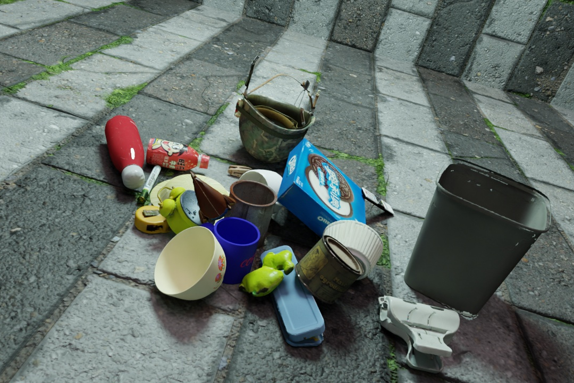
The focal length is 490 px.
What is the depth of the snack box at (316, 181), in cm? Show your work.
Edges: (289, 152), (365, 223)
Physical size ≈ 21.8 cm
Size in the image = √((365 - 289)² + (223 - 152)²) = 104 px
Depth = focal length · physical size / size in the image = 490 · 21.8 / 104 = 102.7 cm
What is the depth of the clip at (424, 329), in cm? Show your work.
Edges: (379, 311), (458, 328)
Physical size ≈ 13.3 cm
Size in the image = √((458 - 379)² + (328 - 311)²) = 81 px
Depth = focal length · physical size / size in the image = 490 · 13.3 / 81 = 80.5 cm
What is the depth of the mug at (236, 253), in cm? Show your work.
Edges: (231, 217), (231, 284)
Physical size ≈ 11.5 cm
Size in the image = 284 - 217 = 67 px
Depth = focal length · physical size / size in the image = 490 · 11.5 / 67 = 84.1 cm
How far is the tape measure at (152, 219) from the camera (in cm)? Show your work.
Edges: (134, 223), (168, 224)
Physical size ≈ 6.3 cm
Size in the image = √((168 - 134)² + (224 - 223)²) = 34 px
Depth = focal length · physical size / size in the image = 490 · 6.3 / 34 = 90.8 cm
